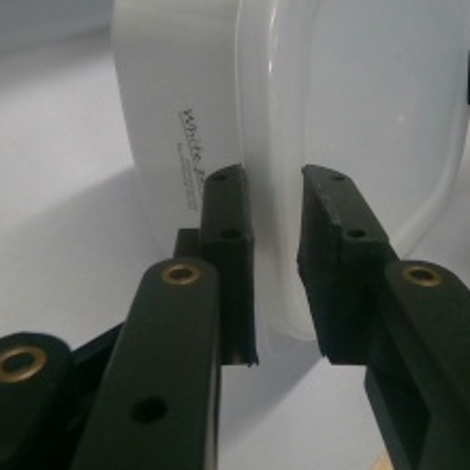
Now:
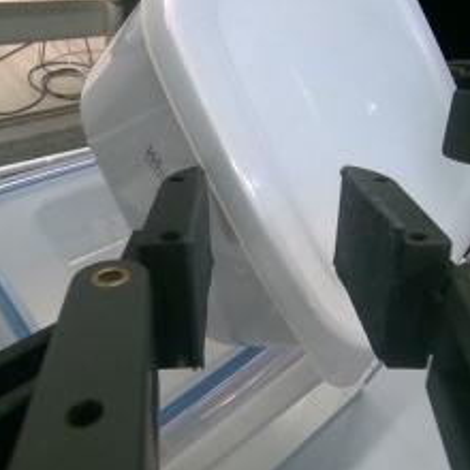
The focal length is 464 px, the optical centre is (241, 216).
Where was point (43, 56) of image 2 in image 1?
out of view
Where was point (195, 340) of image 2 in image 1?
on the gripper
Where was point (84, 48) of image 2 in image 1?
out of view
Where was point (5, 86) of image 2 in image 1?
out of view
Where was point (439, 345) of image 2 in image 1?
on the gripper
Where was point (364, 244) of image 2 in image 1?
on the gripper
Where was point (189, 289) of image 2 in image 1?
on the gripper
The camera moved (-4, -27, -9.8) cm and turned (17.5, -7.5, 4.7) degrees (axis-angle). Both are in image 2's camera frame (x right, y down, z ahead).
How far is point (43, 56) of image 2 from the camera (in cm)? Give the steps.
Match in image 1: out of view, so can't triangulate
Estimated depth ≈ 204.5 cm
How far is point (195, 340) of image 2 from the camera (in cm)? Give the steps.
Match in image 1: it moves with the camera, so can't triangulate
Estimated depth ≈ 8.4 cm
